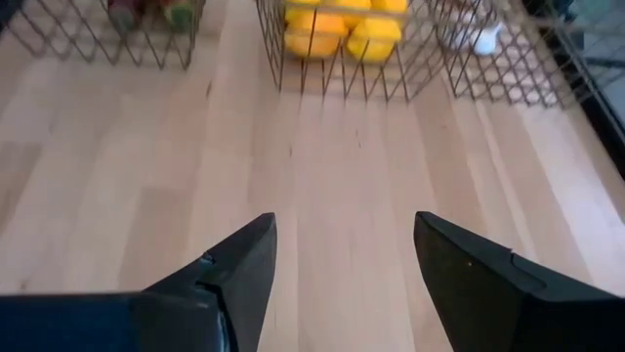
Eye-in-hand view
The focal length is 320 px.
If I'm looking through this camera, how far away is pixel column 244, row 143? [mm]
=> 324 millimeters
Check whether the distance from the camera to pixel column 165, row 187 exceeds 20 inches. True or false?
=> False
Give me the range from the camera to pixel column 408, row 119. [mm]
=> 371 millimeters
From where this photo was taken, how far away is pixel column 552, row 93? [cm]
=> 43.1 centimeters
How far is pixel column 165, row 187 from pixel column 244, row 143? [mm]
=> 86 millimeters
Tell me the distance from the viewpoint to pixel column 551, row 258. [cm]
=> 30.7 centimeters
